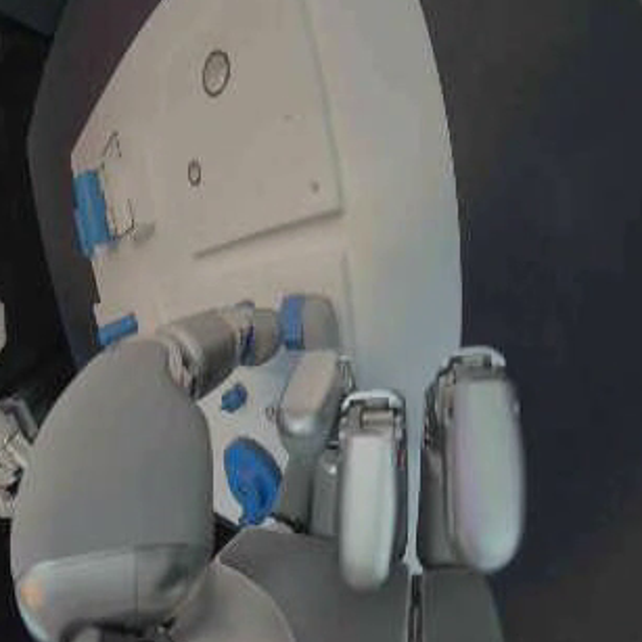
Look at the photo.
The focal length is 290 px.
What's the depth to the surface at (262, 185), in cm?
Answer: 14.0 centimeters
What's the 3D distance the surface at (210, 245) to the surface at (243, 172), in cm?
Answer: 4.5 centimeters
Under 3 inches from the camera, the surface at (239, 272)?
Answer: no
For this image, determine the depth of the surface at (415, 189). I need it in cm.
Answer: 11.4 centimeters
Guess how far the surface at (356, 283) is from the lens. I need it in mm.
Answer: 136 millimeters
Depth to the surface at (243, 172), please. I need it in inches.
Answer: 5.6 inches
